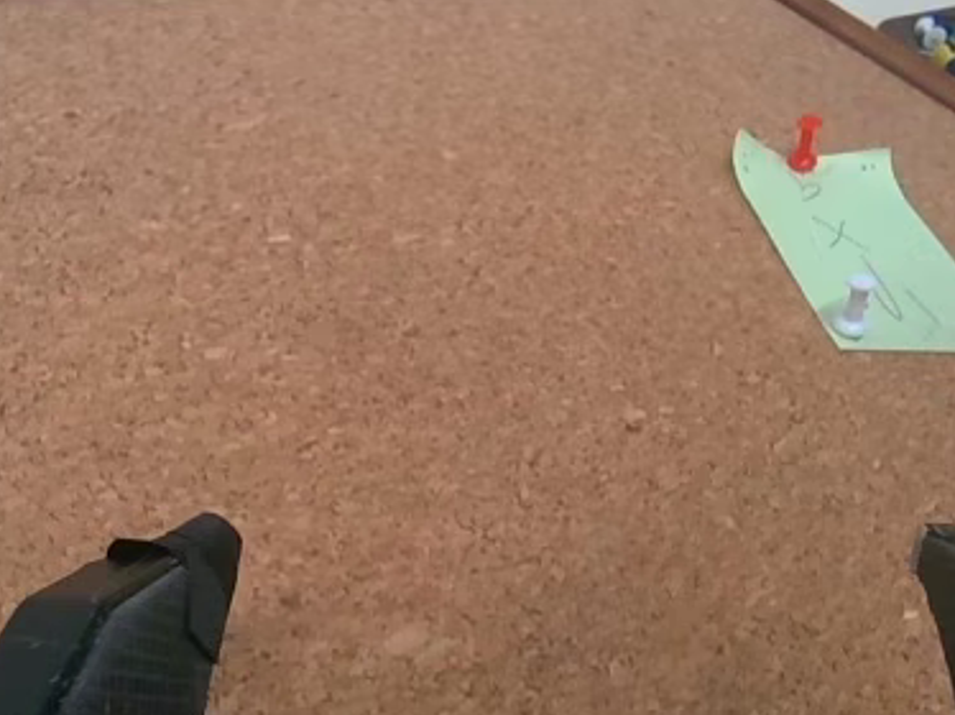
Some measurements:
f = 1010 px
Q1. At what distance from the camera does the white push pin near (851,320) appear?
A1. 0.216 meters

